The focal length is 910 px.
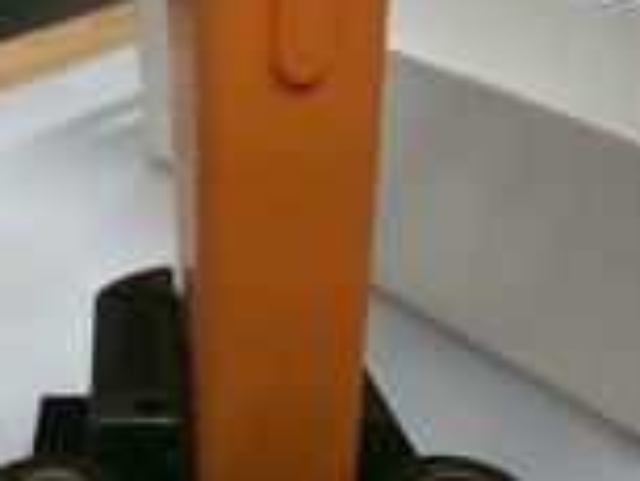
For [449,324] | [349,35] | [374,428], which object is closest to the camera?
[349,35]

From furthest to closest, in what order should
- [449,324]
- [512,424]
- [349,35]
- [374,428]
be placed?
[449,324] > [512,424] > [374,428] > [349,35]

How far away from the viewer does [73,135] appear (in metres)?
0.43

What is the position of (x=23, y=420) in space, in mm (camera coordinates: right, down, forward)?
(-93, 57, 274)

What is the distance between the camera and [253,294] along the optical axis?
0.234 feet

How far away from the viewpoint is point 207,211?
70mm

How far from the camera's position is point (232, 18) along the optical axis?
6.5cm

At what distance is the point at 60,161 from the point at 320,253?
1.172 feet

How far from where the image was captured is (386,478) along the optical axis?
0.08 metres

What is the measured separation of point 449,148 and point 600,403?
0.09 meters

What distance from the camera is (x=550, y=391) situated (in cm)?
31.4

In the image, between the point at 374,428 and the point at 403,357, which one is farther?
the point at 403,357

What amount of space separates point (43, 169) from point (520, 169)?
8.54 inches

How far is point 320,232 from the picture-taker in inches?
2.81

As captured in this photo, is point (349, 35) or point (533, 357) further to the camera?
point (533, 357)

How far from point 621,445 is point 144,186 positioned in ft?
0.69

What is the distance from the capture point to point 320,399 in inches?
2.97

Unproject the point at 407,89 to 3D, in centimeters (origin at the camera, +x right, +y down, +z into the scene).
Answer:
(2.5, -4.5, 29.5)

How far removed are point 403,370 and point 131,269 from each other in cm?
10.8

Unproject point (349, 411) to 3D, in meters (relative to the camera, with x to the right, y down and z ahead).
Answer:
(0.002, 0.014, 0.076)

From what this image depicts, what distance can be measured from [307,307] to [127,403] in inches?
0.83

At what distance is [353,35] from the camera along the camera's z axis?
0.07 metres

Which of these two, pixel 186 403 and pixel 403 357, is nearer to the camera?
pixel 186 403
